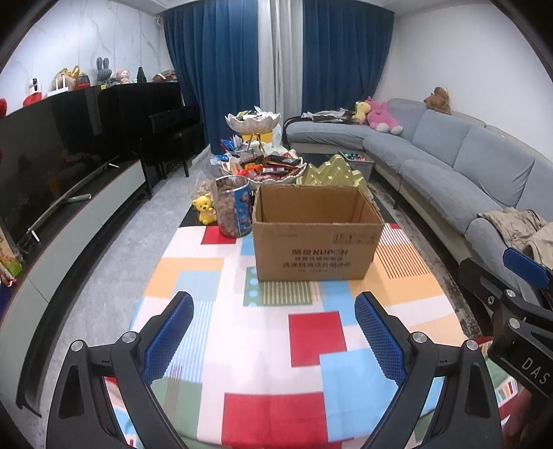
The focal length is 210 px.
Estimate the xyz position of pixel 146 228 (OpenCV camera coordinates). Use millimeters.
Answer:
(-909, -48, 1316)

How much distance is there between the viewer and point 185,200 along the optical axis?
1616 millimetres

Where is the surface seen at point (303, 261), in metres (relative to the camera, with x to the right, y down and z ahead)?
(0.055, 0.050, 0.394)

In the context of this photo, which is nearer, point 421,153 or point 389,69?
point 421,153

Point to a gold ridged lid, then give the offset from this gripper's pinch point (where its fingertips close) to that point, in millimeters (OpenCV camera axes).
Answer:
[333, 172], offset (152, -194, 384)

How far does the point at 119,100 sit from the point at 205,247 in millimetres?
1673

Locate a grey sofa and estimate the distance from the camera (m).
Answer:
[449, 172], 1.003 m

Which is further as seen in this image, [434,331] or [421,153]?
[421,153]

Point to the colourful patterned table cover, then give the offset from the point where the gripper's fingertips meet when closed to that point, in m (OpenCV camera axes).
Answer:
[276,345], offset (0.004, 0.151, 0.193)

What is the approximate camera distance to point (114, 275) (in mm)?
958

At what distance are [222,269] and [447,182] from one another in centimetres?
119.2

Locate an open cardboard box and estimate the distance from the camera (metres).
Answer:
(316,235), 0.356 metres

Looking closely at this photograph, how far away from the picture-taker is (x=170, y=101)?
1.997m

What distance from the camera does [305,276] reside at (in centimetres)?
42.2

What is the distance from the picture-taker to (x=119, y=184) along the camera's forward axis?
1202mm

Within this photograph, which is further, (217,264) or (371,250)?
(217,264)

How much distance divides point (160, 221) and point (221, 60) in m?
2.061

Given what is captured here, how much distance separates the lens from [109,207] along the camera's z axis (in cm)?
110.4

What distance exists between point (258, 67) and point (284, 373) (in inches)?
110.68

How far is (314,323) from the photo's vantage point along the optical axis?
14.01 inches

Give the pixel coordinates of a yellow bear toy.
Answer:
(204, 209)

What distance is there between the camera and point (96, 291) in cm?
85.3

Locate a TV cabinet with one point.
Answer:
(69, 228)
